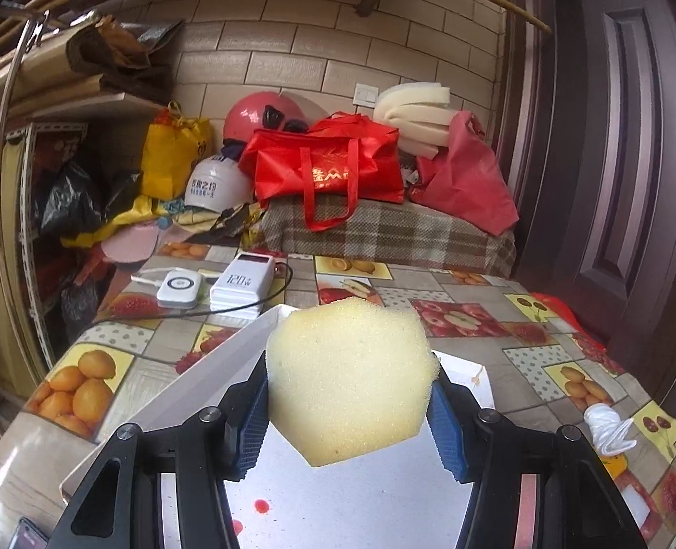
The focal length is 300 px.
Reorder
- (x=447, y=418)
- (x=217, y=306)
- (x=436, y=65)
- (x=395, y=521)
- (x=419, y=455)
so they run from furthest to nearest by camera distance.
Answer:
(x=436, y=65)
(x=217, y=306)
(x=419, y=455)
(x=395, y=521)
(x=447, y=418)

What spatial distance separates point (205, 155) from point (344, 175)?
1.487 ft

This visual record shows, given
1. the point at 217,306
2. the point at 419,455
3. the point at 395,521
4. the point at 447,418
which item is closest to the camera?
the point at 447,418

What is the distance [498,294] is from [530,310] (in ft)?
0.273

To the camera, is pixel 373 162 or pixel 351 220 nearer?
pixel 373 162

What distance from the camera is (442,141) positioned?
0.752 m

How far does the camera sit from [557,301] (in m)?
0.768

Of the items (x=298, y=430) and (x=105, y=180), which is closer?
(x=298, y=430)

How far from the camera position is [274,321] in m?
0.329

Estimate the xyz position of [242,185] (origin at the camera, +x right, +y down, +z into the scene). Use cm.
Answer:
(-26.4, -24.8, 76.3)

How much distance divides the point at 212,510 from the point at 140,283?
44.0 centimetres

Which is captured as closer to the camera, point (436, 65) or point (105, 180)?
point (105, 180)

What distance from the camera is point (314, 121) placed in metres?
0.799

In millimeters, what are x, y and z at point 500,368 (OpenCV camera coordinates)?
(219, 126, 343)

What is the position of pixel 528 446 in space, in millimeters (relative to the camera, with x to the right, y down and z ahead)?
(53, 48, 60)

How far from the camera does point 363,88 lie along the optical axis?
89.1 centimetres

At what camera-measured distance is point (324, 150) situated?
0.671m

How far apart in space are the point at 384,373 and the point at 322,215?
0.627 metres

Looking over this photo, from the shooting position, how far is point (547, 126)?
661mm

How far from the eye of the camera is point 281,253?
1.962 ft

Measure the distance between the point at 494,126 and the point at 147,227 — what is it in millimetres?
1194

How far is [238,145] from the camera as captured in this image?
0.718 m

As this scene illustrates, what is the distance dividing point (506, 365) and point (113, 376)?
0.473 m
